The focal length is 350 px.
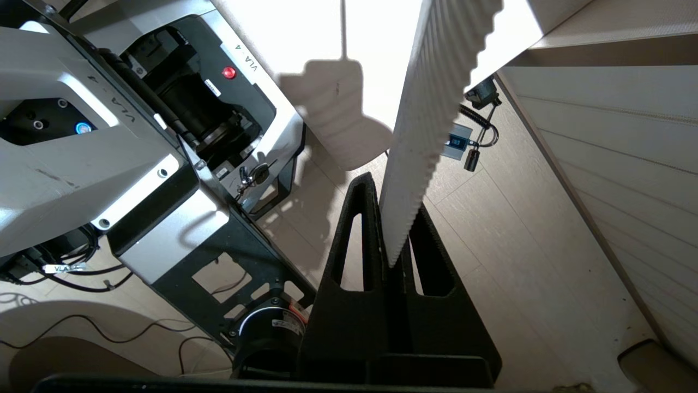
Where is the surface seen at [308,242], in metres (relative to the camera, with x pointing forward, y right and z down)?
(1.160, -0.138, 0.158)

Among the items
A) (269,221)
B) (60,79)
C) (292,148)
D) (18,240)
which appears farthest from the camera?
(269,221)

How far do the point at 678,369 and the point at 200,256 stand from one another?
199.5cm

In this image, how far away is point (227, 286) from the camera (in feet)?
1.462

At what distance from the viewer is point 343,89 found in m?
0.297

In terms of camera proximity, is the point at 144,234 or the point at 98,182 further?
the point at 144,234

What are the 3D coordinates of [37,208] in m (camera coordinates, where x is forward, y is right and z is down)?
(0.208, -0.187, 0.009)

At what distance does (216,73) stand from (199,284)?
50.8cm

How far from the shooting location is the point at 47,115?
15.28 inches

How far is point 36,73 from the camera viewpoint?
0.298 m

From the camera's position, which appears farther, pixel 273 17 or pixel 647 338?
pixel 647 338

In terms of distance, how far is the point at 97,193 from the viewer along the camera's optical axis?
0.292m

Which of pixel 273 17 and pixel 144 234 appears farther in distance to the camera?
pixel 144 234

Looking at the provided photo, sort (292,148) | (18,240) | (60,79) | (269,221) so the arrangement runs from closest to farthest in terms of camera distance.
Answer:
(18,240) < (60,79) < (292,148) < (269,221)

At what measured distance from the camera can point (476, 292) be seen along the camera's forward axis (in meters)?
1.405

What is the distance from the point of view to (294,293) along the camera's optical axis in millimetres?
461

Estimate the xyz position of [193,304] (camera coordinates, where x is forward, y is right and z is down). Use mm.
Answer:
(444, -198, 140)

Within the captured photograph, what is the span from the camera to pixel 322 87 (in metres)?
0.295

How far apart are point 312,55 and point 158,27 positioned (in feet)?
1.991

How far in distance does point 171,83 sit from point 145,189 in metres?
0.505

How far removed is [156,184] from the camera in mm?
400

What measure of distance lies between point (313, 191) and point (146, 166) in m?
0.756

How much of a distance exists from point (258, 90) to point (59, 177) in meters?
0.586
